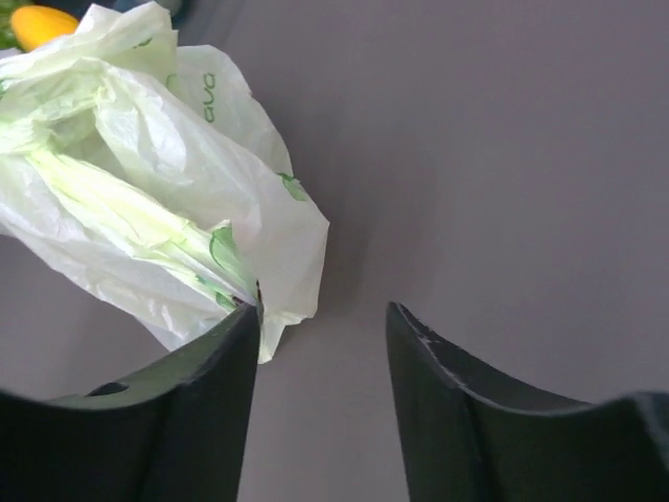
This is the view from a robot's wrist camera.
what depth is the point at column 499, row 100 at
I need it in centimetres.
approximately 34.5 cm

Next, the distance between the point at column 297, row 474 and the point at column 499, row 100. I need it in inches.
approximately 13.5 in

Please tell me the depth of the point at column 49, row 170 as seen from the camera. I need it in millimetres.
approximately 182 mm

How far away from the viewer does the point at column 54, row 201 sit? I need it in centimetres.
approximately 18.8 cm

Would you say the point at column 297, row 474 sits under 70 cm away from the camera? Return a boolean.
true

